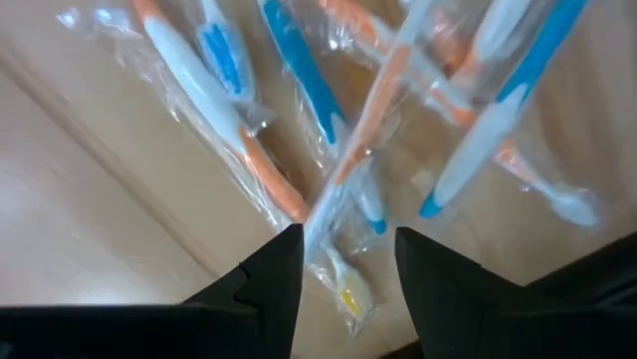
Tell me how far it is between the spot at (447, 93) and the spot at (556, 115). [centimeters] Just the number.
6.4
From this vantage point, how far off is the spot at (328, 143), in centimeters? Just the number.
14.3
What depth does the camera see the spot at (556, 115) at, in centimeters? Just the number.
15.6
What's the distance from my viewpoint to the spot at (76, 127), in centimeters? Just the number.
13.3
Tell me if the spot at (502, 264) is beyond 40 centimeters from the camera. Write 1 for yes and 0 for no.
0
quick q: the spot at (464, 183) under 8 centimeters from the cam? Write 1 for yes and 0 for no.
0
